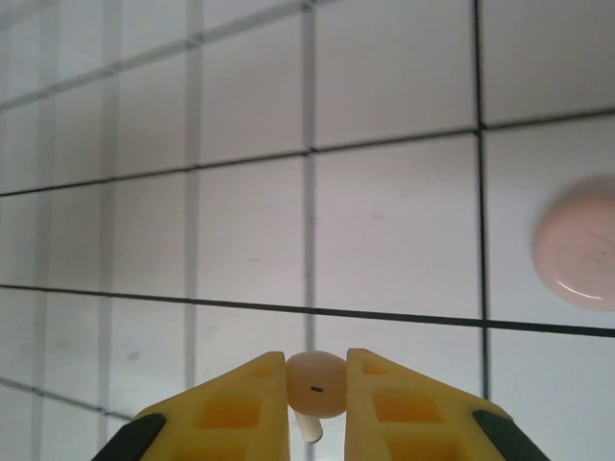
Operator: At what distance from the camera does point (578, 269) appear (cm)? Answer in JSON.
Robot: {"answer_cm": 16.5}
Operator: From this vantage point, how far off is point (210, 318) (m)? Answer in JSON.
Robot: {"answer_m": 0.274}
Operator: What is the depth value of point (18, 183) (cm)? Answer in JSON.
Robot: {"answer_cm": 40.3}
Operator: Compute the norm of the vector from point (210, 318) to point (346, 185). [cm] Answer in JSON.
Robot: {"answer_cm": 13.7}
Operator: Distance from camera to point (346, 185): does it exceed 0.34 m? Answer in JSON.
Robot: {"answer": false}
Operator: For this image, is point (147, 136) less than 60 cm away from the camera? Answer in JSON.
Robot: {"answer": true}
